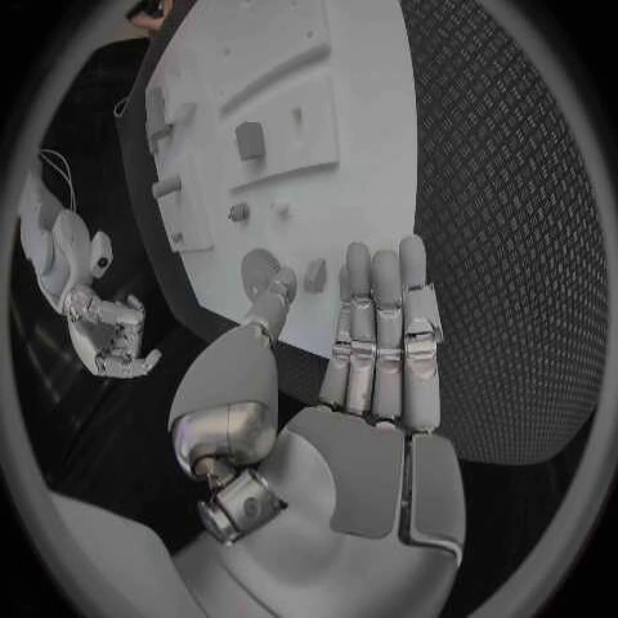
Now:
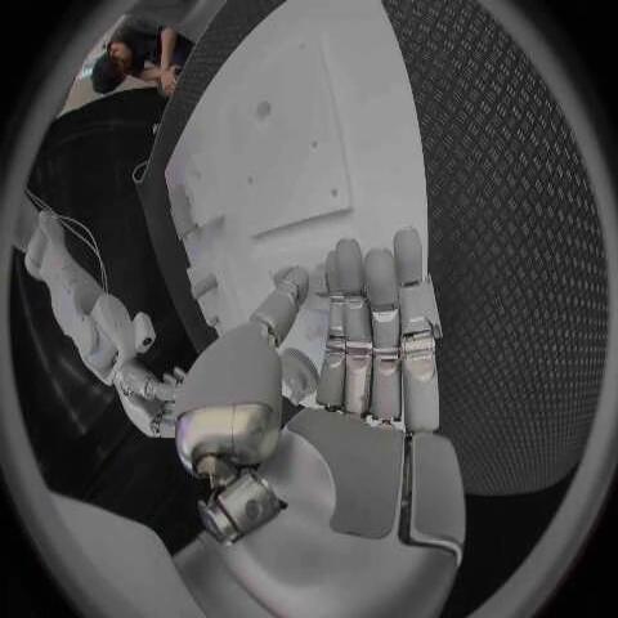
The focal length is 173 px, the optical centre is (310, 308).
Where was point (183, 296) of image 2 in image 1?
[153, 231]
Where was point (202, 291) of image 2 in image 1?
[164, 192]
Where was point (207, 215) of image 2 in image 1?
[180, 105]
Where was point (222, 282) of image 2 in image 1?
[186, 181]
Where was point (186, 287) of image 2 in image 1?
[155, 217]
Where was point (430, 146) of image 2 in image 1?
moved
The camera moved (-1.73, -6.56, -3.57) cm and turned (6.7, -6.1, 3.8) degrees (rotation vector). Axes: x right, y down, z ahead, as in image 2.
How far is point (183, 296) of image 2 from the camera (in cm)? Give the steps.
Match in image 1: (153, 231)
Lens distortion: too large to triangulate
Depth by eye ≈ 40.7 cm
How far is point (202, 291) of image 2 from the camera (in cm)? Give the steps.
Match in image 1: (164, 192)
Lens distortion: too large to triangulate
Depth by eye ≈ 21.1 cm
